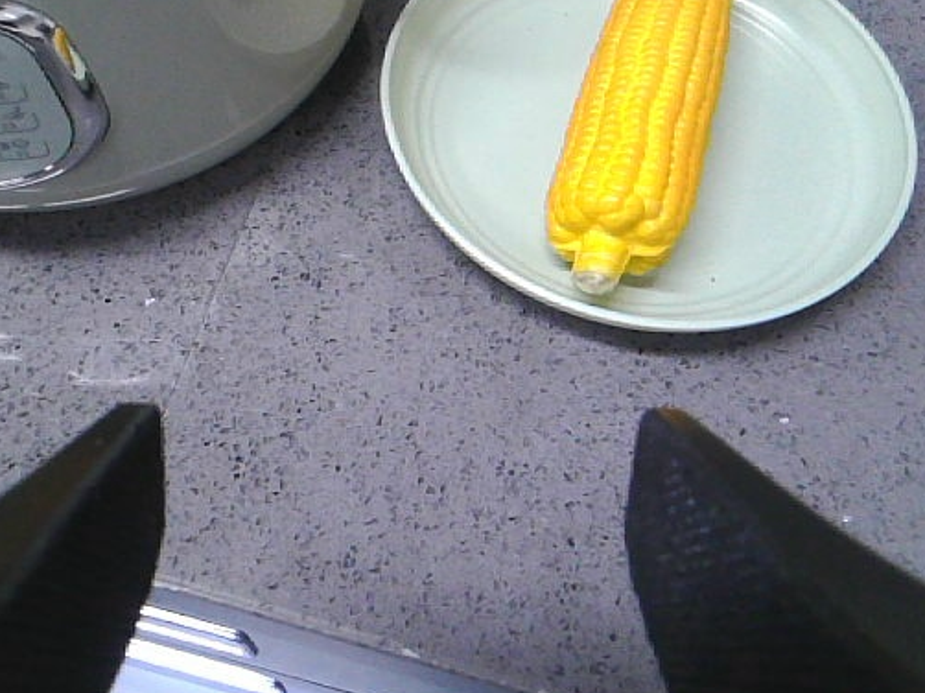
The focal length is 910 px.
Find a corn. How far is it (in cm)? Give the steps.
Position in the image: (636, 137)
Edge pixels: (588, 70), (714, 107)
Size in the image = √((714 − 588)² + (107 − 70)²) = 131 px
Real size ≈ 4.6 cm
Distance from the camera = focal length × real size / size in the image = 910 × 4.6 / 131 = 32.0 cm
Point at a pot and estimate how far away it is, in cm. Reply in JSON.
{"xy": [83, 52], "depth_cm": 25.9}
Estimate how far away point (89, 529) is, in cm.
9.3
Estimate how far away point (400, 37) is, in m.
0.36
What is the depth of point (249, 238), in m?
0.34
